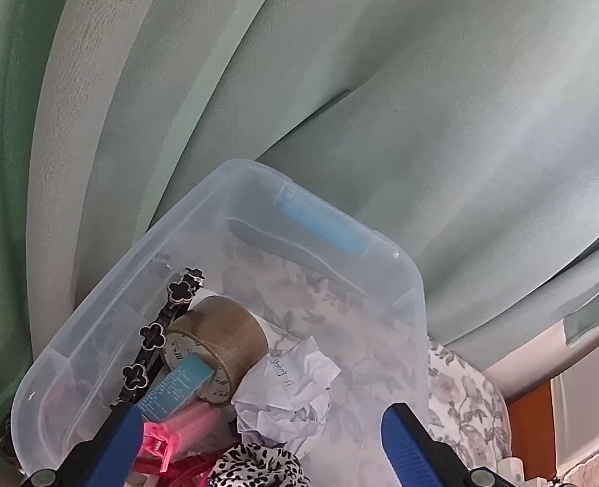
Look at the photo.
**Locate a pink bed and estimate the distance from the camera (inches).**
I can't tell, because I don't see any pink bed.

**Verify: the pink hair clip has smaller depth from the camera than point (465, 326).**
yes

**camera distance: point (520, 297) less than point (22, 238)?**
no

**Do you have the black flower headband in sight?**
yes

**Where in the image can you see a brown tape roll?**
(228, 338)

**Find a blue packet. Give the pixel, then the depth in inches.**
(176, 384), 9.6 inches

